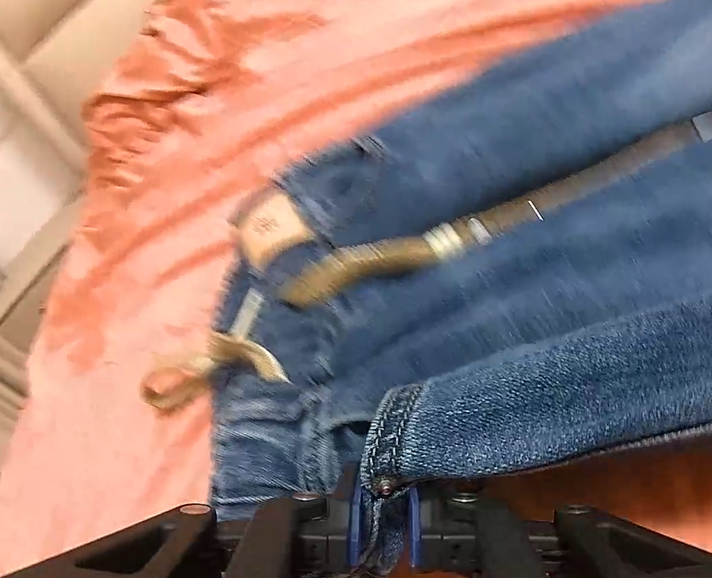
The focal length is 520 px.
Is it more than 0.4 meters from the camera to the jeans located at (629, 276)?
No.
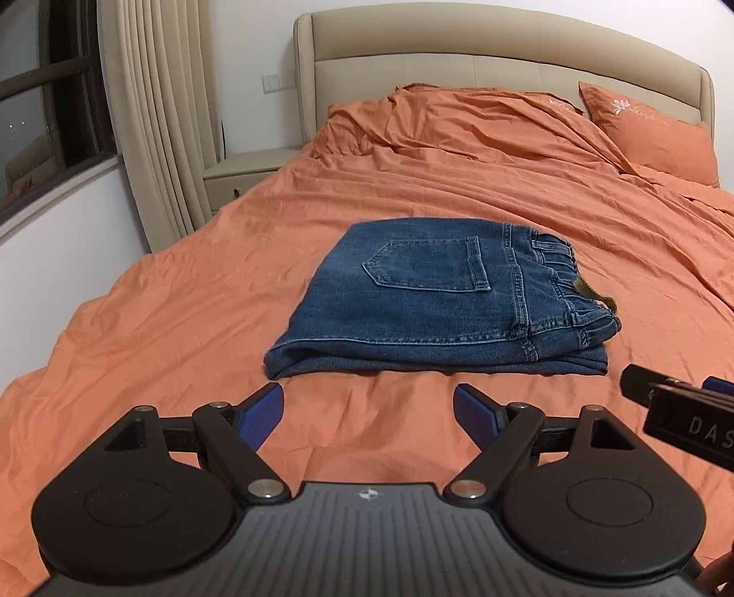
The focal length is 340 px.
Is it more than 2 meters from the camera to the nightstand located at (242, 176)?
No.
